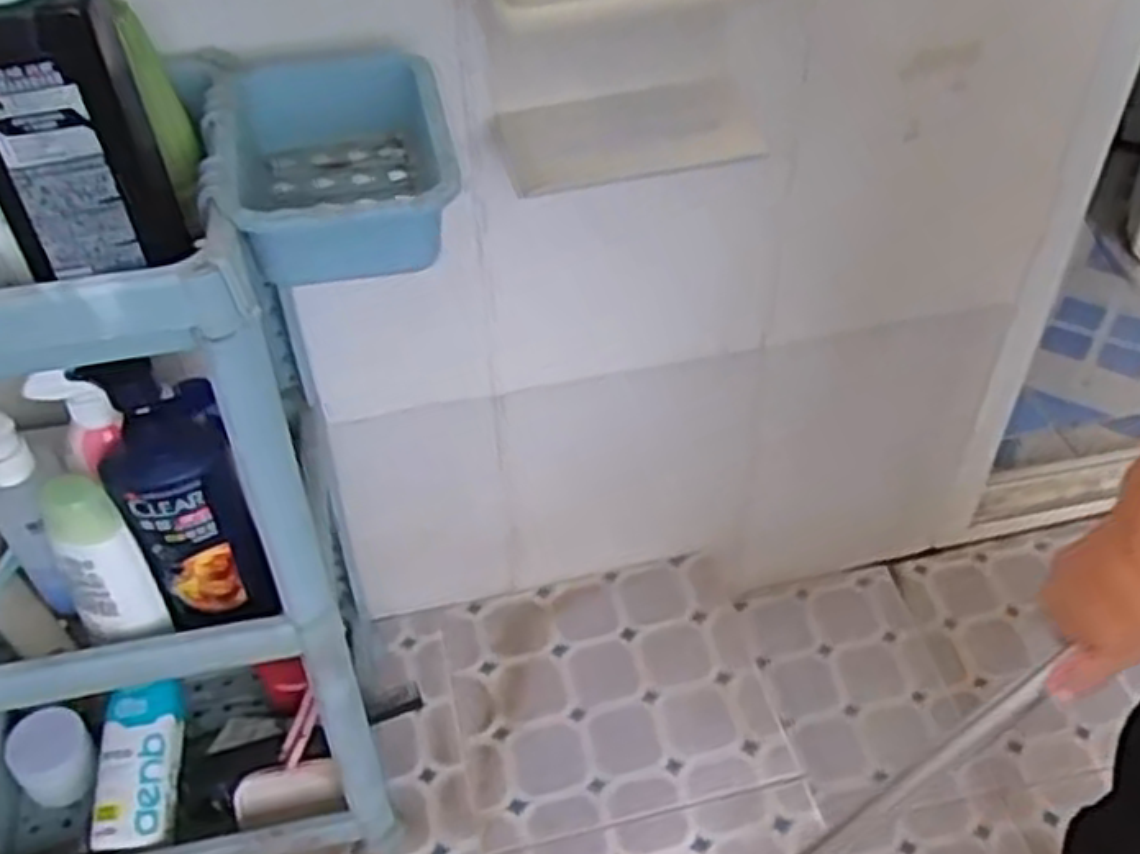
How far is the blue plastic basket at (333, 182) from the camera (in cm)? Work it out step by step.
Endpoints: (213, 154), (456, 154)
Actual span ≈ 14.2 cm
Span in pixels = 456 - 213 = 243 px
Focal length ≈ 1090 px
Distance from the camera = focal length · actual span / span in pixels = 1090 · 14.2 / 243 = 63.7 cm
